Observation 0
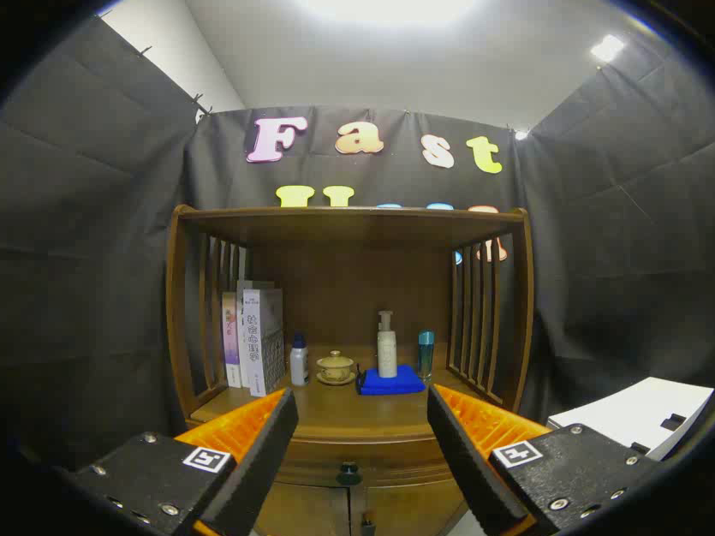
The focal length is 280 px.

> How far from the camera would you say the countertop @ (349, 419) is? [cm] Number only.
41.0
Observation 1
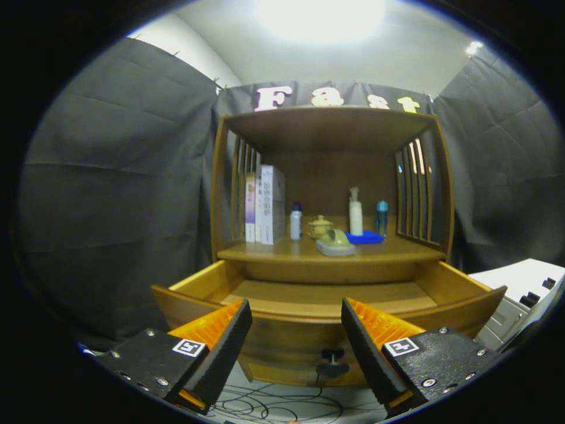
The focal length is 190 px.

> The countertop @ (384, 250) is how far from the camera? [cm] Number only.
40.9
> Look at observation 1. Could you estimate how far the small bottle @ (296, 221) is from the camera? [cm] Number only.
59.9
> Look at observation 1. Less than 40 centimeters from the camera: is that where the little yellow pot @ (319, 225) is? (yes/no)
no
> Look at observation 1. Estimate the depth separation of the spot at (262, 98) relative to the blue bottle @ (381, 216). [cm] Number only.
68.4
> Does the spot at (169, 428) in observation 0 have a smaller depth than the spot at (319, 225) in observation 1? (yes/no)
no
